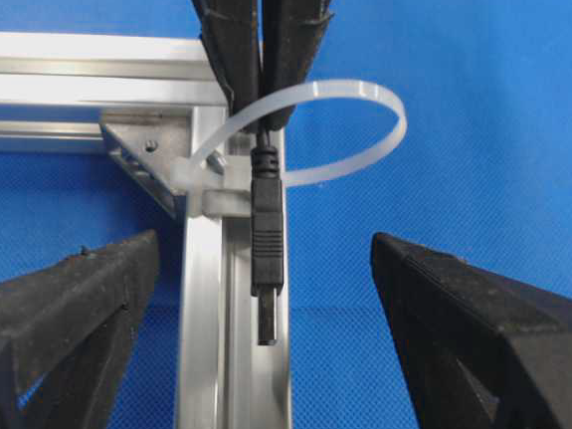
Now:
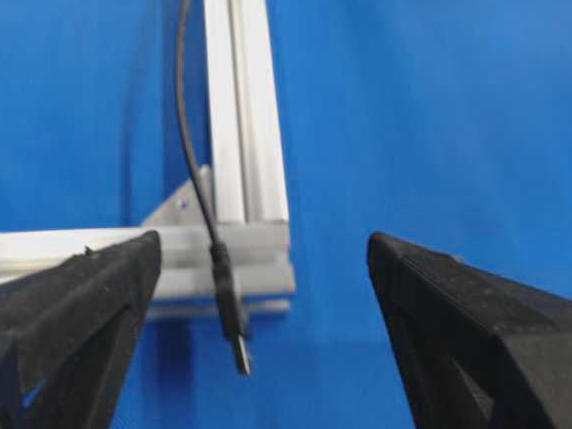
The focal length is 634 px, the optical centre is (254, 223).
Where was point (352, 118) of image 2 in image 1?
out of view
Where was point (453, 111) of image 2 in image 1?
out of view
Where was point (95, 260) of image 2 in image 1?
on the gripper
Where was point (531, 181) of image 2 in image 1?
out of view
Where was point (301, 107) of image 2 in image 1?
out of view
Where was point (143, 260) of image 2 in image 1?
on the gripper
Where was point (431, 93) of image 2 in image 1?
out of view
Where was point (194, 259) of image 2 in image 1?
out of view
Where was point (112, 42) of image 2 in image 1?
out of view
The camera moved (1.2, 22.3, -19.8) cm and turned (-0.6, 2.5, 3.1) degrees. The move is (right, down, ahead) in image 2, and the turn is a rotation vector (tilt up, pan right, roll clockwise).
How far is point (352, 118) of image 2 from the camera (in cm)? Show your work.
Same point in image 1: out of view, so can't triangulate
Estimated depth ≈ 32.4 cm
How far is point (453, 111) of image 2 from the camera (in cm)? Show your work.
Same point in image 1: out of view, so can't triangulate
Estimated depth ≈ 33.1 cm
